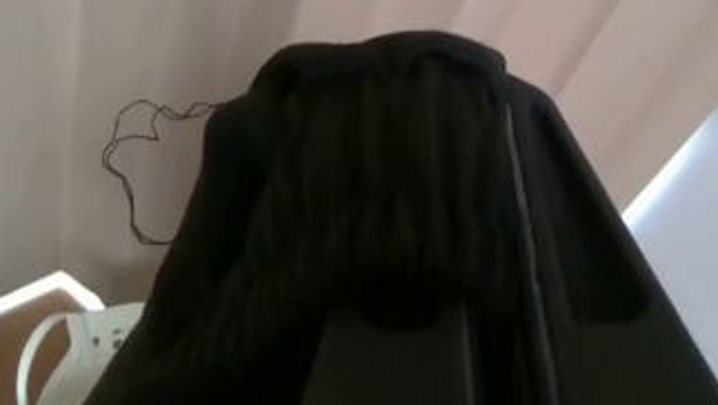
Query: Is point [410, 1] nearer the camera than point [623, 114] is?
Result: yes
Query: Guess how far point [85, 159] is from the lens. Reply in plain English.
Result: Its depth is about 45.7 inches.
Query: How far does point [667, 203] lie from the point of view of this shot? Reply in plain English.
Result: Close to 44.0 inches.
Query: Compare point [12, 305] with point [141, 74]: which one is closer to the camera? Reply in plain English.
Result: Point [141, 74] is nearer the lens.
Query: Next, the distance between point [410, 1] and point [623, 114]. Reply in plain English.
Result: Straight line: 14.9 inches.
